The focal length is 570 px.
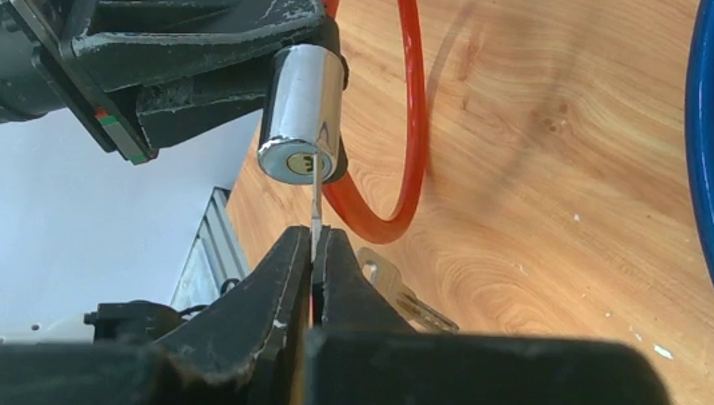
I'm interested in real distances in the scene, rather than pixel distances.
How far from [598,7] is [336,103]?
0.598 feet

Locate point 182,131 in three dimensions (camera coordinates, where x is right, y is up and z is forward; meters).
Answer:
(-0.066, 0.027, 0.212)

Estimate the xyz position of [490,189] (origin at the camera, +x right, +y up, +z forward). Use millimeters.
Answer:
(76, 8, 330)

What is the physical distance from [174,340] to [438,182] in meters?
0.30

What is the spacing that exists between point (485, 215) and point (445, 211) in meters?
0.04

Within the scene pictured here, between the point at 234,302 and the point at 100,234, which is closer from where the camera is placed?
the point at 234,302

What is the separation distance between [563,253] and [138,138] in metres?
0.20

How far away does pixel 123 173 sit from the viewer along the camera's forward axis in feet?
2.30

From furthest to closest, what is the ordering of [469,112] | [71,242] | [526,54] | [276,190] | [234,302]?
[71,242] > [276,190] > [469,112] > [526,54] > [234,302]

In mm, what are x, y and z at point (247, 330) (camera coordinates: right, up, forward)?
(-15, -18, 81)

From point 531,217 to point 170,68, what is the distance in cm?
19.8

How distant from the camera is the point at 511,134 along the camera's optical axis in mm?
324

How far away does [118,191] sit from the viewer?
70.9cm

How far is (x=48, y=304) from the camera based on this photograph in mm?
742

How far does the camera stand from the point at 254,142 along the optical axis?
26.63 inches

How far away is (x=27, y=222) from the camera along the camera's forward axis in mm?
682

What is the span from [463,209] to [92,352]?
0.32 metres

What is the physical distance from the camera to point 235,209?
67.7cm

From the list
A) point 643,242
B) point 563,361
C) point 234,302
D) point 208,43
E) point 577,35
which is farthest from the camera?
point 577,35

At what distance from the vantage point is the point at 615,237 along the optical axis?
25.8cm

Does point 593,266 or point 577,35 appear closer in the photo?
point 593,266

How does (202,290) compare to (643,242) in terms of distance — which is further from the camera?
(202,290)

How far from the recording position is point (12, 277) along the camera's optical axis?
27.80 inches
